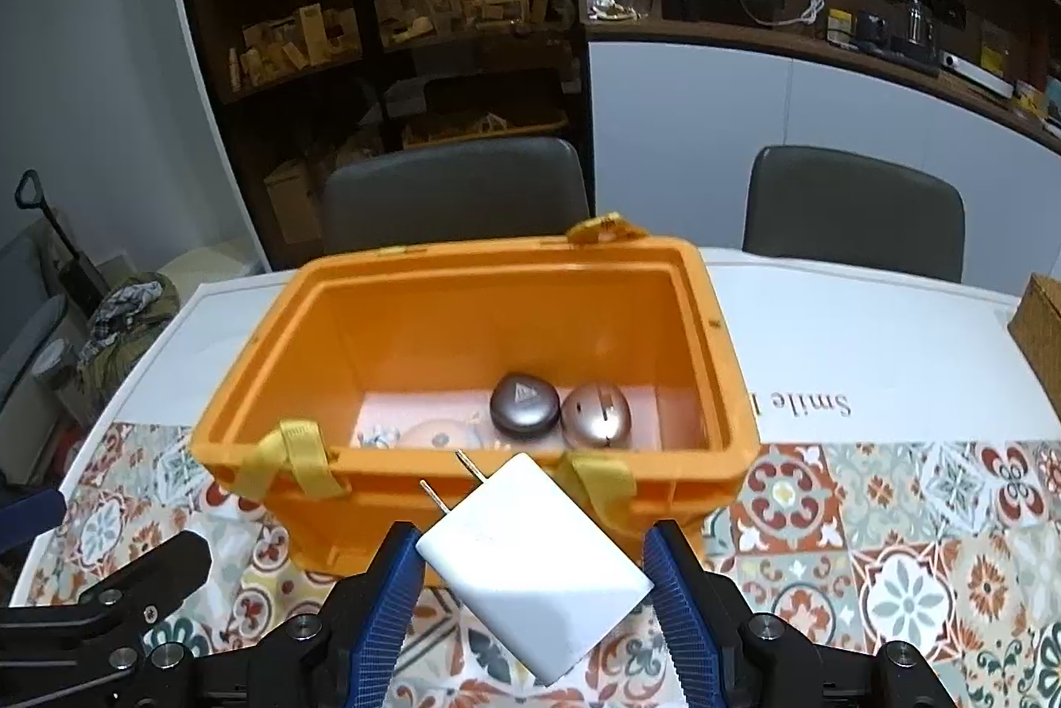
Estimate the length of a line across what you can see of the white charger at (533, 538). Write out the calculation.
True span ≈ 3.3 cm
Endpoints: (466, 604), (572, 501)
Span in the image = √((572 - 466)² + (604 - 501)²) = 148 px
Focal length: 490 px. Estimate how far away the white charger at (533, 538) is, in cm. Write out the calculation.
Depth = focal length · true span / span in the image = 490 · 3.3 / 148 = 10.9 cm
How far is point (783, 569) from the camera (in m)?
0.30
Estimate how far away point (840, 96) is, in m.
0.68
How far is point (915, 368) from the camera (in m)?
0.41
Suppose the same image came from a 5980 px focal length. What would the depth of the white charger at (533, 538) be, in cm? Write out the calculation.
Depth = focal length · true span / span in the image = 5980 · 3.3 / 148 = 133.3 cm
